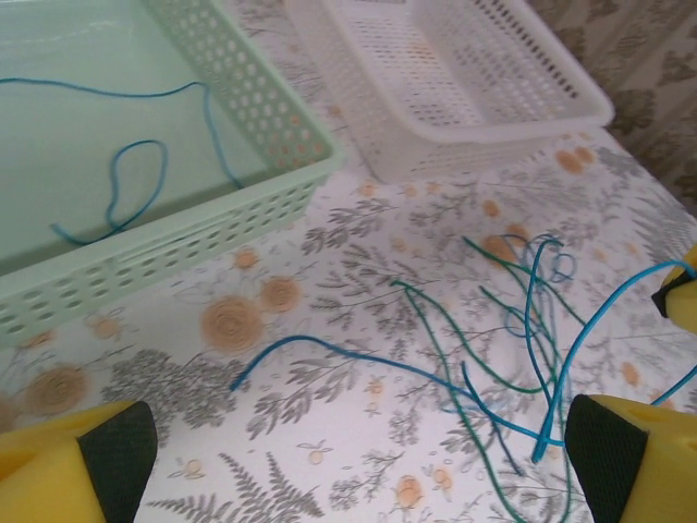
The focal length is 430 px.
[request] Gust hitting the pale green perforated plastic basket at (129, 46) on its centre-facing side: would it move left or right in the photo? Answer in JSON.
[reply] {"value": "left"}
[request] To centre the pale green perforated plastic basket at (129, 46) in the shot, which way should the camera pan, right or left? Answer in JSON.
[reply] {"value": "left"}
